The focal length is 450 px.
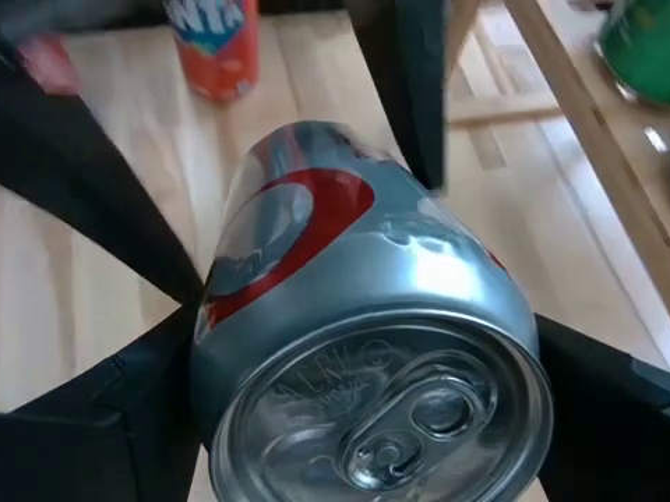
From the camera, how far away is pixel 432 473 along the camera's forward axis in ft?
0.273

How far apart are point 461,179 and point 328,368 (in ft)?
1.108

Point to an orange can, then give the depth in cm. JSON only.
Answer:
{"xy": [217, 41], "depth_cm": 31.4}

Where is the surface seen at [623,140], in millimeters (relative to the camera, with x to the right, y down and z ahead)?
(122, -47, 192)

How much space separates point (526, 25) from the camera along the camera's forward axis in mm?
224

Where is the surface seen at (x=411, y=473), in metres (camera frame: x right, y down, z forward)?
(0.014, 0.040, 0.083)

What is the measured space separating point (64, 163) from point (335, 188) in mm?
60

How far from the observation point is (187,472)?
8.2 cm

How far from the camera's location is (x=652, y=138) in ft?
0.623

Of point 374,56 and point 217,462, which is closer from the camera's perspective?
point 217,462

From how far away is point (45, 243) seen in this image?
31.7 centimetres

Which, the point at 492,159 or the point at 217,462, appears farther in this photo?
the point at 492,159

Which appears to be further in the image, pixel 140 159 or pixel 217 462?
pixel 140 159

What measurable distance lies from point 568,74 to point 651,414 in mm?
190

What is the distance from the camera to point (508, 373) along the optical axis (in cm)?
7.6

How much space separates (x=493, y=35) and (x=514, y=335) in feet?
1.542

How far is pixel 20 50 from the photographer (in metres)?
0.100

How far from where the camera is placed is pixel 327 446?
3.06 inches
